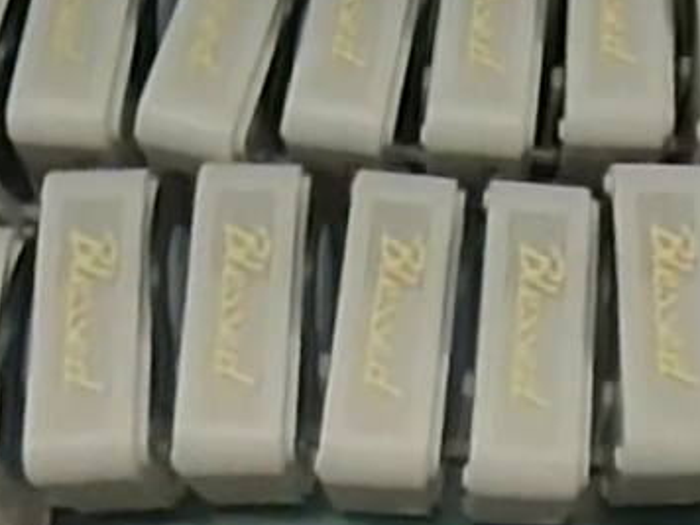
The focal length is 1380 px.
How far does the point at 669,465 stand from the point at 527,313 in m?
0.077

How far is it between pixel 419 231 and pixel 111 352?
0.411 ft

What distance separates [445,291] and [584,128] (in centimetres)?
9.1

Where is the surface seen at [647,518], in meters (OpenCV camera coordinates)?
(0.127, 0.109, 0.585)

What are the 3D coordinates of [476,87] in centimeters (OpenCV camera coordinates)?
(5.1, -7.1, 55.5)

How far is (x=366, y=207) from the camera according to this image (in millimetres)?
545

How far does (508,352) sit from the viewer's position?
51.8 centimetres

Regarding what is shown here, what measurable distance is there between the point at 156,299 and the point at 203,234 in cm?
3.1

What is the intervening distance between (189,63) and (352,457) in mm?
175

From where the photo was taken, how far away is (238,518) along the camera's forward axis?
1.994 ft

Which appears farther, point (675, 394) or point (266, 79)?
point (266, 79)

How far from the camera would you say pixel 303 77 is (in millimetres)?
566

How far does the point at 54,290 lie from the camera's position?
54.5 centimetres

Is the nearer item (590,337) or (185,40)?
(590,337)

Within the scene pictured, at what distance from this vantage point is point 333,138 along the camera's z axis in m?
0.563

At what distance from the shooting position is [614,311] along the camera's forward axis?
1.713 feet

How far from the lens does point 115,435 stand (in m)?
0.534

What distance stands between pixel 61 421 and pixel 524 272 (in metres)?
0.181

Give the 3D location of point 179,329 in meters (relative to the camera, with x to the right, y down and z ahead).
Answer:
(-0.064, 0.025, 0.542)

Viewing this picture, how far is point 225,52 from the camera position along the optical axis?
570 mm

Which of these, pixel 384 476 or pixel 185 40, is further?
pixel 185 40
